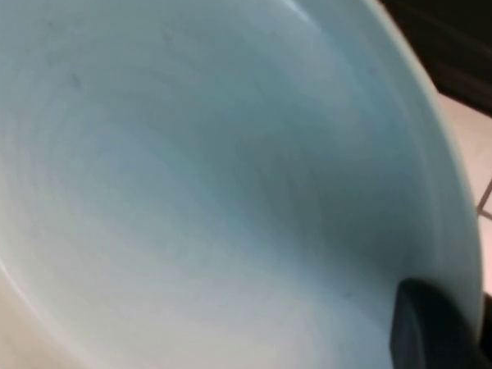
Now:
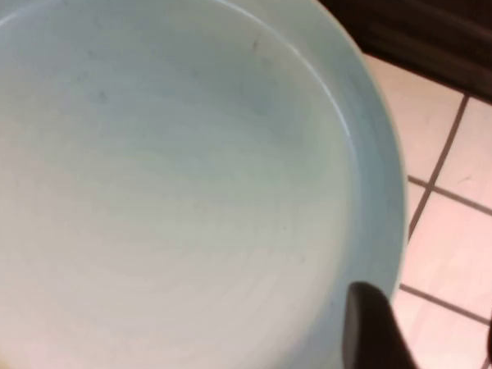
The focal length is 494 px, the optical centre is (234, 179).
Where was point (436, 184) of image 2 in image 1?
[484, 209]
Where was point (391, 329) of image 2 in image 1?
on the gripper
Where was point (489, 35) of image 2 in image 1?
out of view
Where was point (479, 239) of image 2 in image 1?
out of view
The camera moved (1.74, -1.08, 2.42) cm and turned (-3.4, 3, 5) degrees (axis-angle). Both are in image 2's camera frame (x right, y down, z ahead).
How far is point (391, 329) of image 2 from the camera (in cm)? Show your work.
Match in image 1: it moves with the camera, so can't triangulate
Depth ≈ 9.0 cm
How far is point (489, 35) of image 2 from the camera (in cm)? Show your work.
Match in image 1: out of view, so can't triangulate
Depth ≈ 21.0 cm
